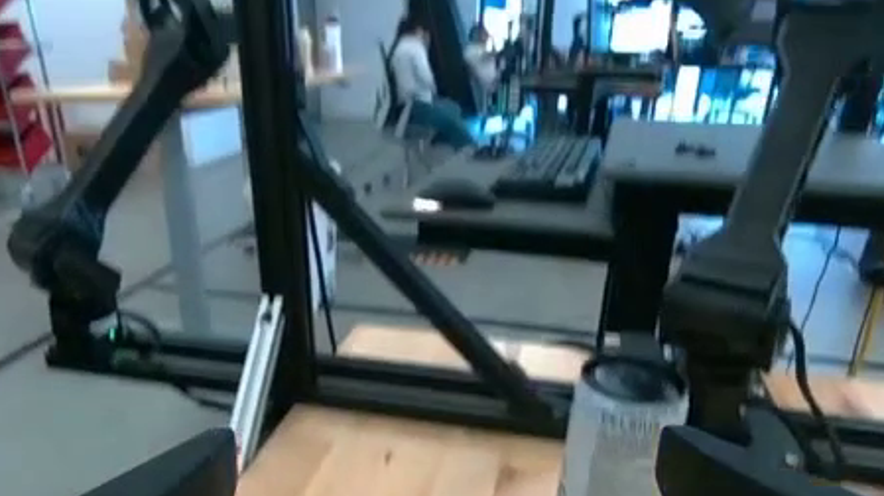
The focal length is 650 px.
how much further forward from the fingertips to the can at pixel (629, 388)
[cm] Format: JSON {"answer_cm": 20.0}
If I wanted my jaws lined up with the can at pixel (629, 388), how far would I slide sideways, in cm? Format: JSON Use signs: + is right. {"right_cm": 10.7}
